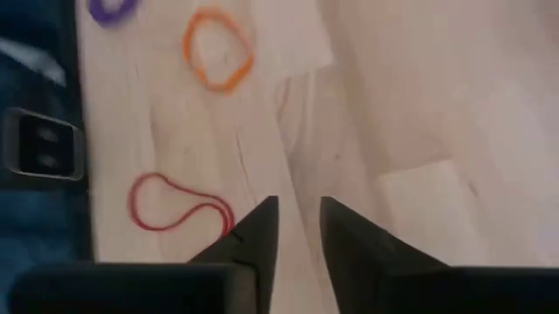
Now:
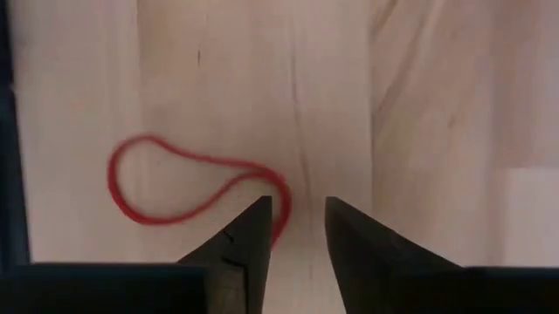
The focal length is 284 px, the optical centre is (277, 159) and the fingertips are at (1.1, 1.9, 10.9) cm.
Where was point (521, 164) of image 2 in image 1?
[387, 171]
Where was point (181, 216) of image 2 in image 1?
[167, 226]
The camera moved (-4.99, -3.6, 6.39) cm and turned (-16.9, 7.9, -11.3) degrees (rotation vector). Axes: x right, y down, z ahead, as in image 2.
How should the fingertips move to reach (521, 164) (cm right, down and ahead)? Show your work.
In image 1: (387, 171)
Lens distortion: small
Without the rotation = (387, 171) rotated by (16.9, -7.9, 11.3) degrees = (350, 105)
Parallax in x = 350 - 521 = -171 px
Pixels from centre = 350 - 277 = 73 px
Depth = (focal length * move right - pixels from centre * move ahead) / parallax = (284 * (-4.99) - 73 * 6.39) / (-171) = (-1417.16 - 466.47) / (-171) = -1883.63 / (-171) = 11.0 cm
Right of the camera: about 9.6 cm
Down from the camera: about 0.2 cm
Offset = (right, down, depth) - fingertips = (9.6, 0.2, 11.0) - (1.1, 1.9, 10.9) = (8.5, -1.7, 0.1) cm
Between the fingers? no
